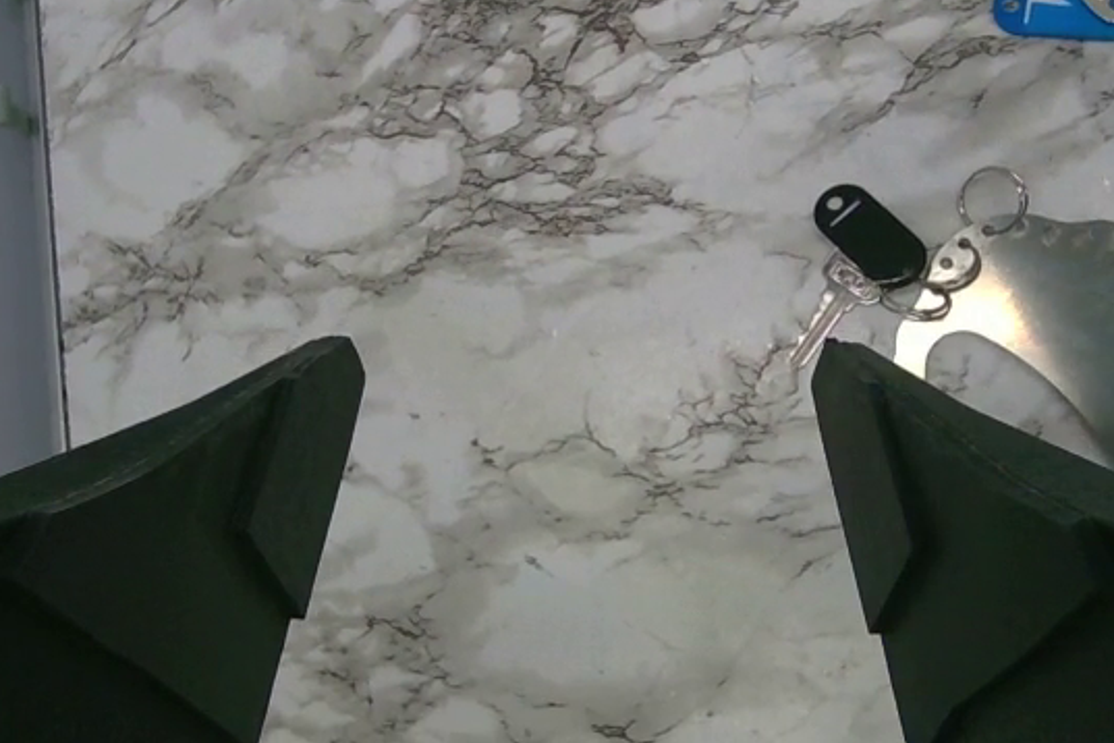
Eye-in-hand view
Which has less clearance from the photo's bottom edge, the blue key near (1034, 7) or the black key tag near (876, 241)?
the black key tag
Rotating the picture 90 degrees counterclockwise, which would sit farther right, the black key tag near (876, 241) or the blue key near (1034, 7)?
the black key tag
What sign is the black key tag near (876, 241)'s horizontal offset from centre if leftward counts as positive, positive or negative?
negative
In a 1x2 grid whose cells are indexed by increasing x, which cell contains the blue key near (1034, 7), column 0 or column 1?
column 1
